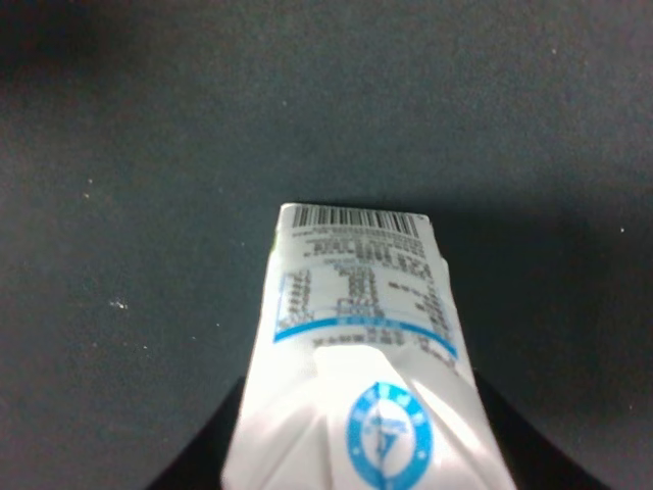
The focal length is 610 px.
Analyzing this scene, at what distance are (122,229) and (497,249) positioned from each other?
10.5 centimetres

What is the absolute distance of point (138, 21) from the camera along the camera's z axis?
0.156m

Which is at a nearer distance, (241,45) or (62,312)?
(241,45)

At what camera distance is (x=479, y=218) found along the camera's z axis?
0.552 feet

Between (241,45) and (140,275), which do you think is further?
(140,275)

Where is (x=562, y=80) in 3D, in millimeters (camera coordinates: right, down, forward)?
(60, -42, 155)

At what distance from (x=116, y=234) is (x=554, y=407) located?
0.139 metres

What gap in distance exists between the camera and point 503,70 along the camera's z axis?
0.155 m

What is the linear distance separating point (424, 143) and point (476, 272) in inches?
1.56

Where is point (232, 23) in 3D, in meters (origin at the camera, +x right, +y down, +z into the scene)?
(-0.023, -0.056, 0.155)

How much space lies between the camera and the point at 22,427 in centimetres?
20.1

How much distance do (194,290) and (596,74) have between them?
12.2 centimetres

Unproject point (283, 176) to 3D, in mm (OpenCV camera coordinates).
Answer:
(-11, -20, 167)

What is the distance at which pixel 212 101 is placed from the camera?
0.531ft

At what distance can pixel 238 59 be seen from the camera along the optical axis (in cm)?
15.8

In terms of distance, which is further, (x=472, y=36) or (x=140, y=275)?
(x=140, y=275)

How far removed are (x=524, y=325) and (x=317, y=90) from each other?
0.290 ft

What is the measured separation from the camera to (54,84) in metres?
0.163

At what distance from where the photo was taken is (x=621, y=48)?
15.2 cm

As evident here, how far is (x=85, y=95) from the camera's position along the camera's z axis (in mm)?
163

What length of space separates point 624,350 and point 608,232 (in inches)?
1.45
